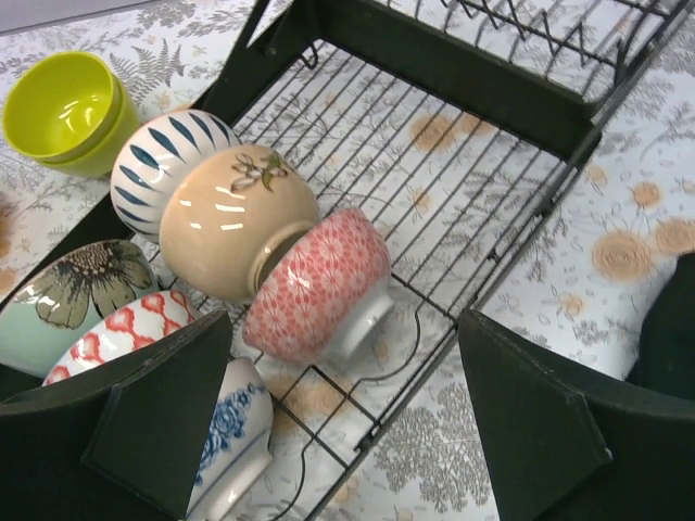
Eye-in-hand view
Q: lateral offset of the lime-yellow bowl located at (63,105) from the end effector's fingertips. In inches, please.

left 11.3

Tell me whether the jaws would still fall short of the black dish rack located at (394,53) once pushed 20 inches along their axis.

No

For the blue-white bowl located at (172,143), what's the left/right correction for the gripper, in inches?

left 4.7

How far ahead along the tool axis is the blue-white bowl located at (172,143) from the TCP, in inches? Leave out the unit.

6.6

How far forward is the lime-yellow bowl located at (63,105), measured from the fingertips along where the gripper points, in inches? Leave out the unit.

12.4

